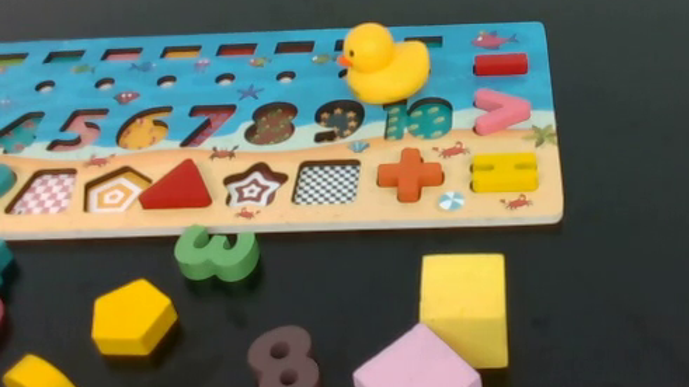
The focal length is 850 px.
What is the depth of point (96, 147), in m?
0.486
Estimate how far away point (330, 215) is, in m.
0.435
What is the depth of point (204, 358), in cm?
37.8
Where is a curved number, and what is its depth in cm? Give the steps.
Position in the image: (288, 375)
Opposite edges: (257, 380), (315, 364)
Size in the image = √((315 − 257)² + (380 − 364)²) = 60 px
Real size ≈ 2.4 cm
Depth = focal length × real size / size in the image = 850 × 2.4 / 60 = 34.0 cm
